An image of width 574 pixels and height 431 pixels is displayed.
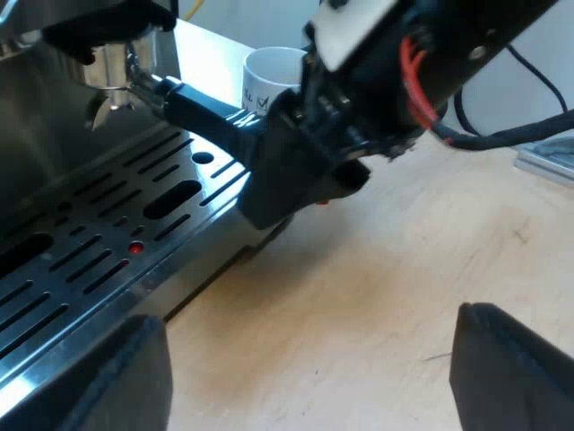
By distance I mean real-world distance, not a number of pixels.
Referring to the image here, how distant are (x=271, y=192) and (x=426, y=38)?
111 millimetres

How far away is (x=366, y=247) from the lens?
484 millimetres

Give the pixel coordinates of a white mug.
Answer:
(270, 75)

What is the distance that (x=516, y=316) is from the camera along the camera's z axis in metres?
0.442

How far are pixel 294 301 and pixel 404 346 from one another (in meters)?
0.090

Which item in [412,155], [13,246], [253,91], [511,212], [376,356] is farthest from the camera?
[412,155]

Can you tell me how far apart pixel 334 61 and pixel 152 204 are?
0.220m

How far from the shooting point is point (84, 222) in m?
0.387

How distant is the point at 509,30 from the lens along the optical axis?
224 millimetres

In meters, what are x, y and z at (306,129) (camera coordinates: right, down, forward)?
(0.006, -0.046, 0.253)

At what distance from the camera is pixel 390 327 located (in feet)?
1.375

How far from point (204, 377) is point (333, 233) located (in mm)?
185

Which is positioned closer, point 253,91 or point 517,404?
point 517,404

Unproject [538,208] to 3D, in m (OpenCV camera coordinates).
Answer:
(0.247, -0.021, 0.555)

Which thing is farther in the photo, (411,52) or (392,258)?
(392,258)

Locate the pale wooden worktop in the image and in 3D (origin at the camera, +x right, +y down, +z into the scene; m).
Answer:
(377, 297), at (0.067, 0.056, 0.441)

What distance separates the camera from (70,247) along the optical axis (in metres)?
0.368

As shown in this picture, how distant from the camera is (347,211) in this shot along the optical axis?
0.519m

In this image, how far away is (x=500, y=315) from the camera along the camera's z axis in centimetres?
10.8
